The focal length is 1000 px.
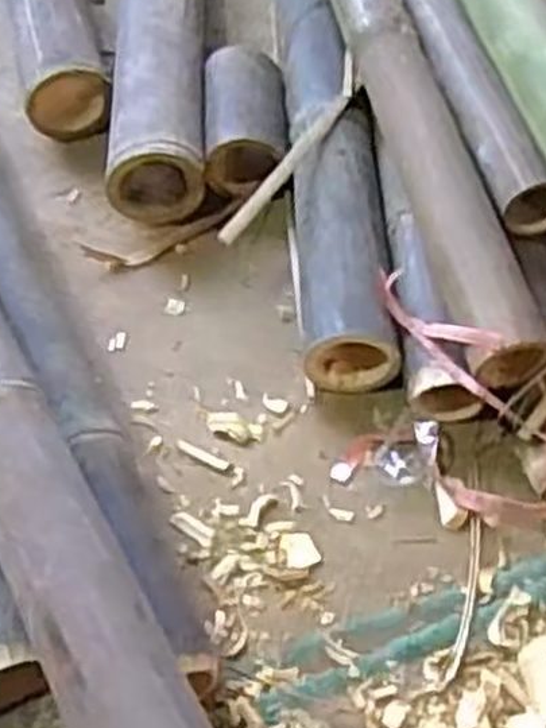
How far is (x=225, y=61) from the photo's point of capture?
90.9cm

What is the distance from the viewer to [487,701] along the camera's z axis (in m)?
0.619

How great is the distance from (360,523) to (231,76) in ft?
1.402

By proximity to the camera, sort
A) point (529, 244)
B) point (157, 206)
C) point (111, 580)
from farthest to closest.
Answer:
point (157, 206) > point (529, 244) > point (111, 580)

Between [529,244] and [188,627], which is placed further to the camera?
[529,244]

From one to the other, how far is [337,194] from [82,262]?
0.748 feet

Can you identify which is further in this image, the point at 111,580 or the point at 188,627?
the point at 188,627

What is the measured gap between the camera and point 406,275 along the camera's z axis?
0.763 m

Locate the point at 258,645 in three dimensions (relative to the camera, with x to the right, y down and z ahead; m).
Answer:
(-0.009, 0.183, 0.656)

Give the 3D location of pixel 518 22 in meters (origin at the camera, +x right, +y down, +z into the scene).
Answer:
(0.193, -0.268, 0.775)

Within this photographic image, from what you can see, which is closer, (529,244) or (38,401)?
(38,401)

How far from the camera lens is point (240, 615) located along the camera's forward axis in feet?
2.196

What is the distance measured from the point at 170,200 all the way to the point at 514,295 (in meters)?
0.318

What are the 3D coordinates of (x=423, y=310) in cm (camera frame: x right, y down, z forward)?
(11.4, -4.0, 74.8)

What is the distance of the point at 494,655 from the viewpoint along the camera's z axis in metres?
0.637

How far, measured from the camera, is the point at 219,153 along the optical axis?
0.881 metres

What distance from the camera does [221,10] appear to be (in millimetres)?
1046

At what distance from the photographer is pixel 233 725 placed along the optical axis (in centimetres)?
61.9

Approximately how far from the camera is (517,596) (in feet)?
2.162

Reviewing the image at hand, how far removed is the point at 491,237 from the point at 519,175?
59mm

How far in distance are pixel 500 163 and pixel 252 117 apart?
23.1 cm

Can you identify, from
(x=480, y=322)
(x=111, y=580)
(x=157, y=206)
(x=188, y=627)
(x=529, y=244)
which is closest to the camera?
(x=111, y=580)

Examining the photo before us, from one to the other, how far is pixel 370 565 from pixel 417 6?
19.27 inches
